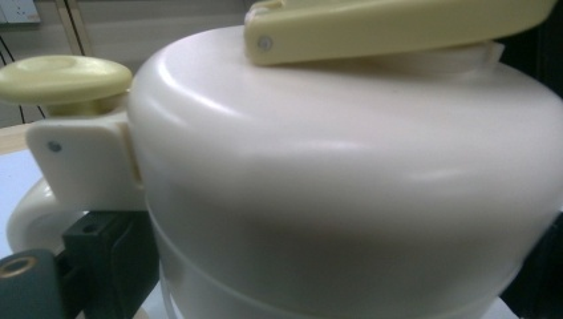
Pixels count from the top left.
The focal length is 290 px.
Given the knob at (63, 80) and the point at (113, 31), the farther one from the lens is the point at (113, 31).
In this image, the depth of the point at (112, 188) is roughly 63 millimeters.
The range from the camera to the point at (100, 23) is 1096 millimeters.
Comparing how far the point at (130, 19) and the point at (124, 170) are from the camera, the farther is the point at (130, 19).
The segment joining the knob at (63, 80) and the point at (112, 188) has a length of 23 millimeters.
Measured in 3D, the distance from the point at (100, 23) to the point at (113, 31) is 51 millimeters.
